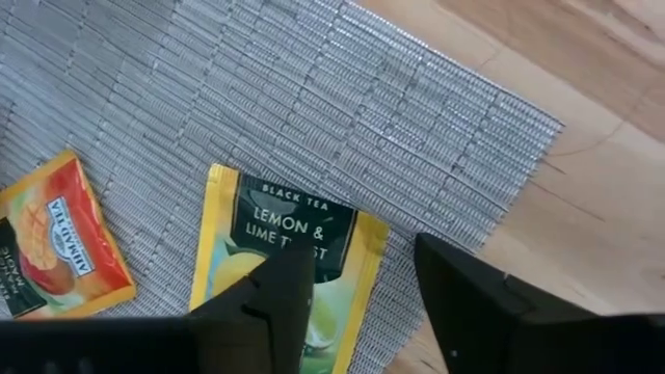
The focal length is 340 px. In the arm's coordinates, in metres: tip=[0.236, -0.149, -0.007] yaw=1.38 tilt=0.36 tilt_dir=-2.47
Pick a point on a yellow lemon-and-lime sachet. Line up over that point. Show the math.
Yellow lemon-and-lime sachet: pixel (333, 286)
Where the gripper would land: (373, 242)
Error right in the image ≈ -0.013 m
Error up in the image ≈ -0.016 m
Image right, in the arm's axes = (cos(yaw), sin(yaw)) = (cos(1.38), sin(1.38)) = (0.190, 0.982)
Image up, in the arm's axes = (-sin(yaw), cos(yaw)) = (-0.982, 0.190)
Move = error right * image right + error up * image up = -0.013 * (0.190, 0.982) + (-0.016) * (-0.982, 0.190) = (0.013, -0.016) m
New position = tip + move = (0.236, -0.149) + (0.013, -0.016) = (0.249, -0.165) m
Length of the move = sqrt(0.013^2 + (-0.016)^2) = 0.021 m
Lined up before moving (within 0.02 m)? 0.021 >= 0.02, so no
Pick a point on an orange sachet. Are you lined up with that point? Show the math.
Orange sachet: pixel (57, 244)
Where the gripper would land: (373, 242)
Error right in the image ≈ -0.133 m
Error up in the image ≈ -0.010 m
Image right, in the arm's axes = (cos(yaw), sin(yaw)) = (cos(1.38), sin(1.38)) = (0.190, 0.982)
Image up, in the arm's axes = (-sin(yaw), cos(yaw)) = (-0.982, 0.190)
Move = error right * image right + error up * image up = -0.133 * (0.190, 0.982) + (-0.010) * (-0.982, 0.190) = (-0.015, -0.133) m
New position = tip + move = (0.236, -0.149) + (-0.015, -0.133) = (0.221, -0.282) m
Length of the move = sqrt((-0.015)^2 + (-0.133)^2) = 0.134 m
Lined up (within 0.02 m)? 0.134 >= 0.02, so no
